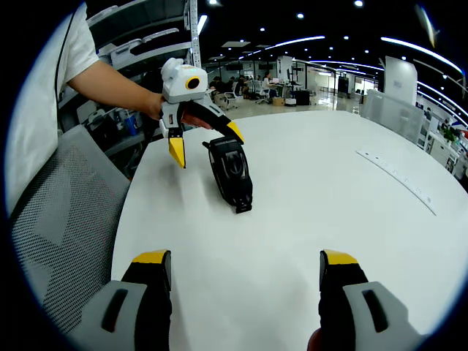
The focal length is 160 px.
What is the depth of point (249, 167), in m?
0.311
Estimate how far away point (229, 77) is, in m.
4.952
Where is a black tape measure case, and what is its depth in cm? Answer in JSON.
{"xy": [228, 160], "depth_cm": 20.2}
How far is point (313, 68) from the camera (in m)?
4.370
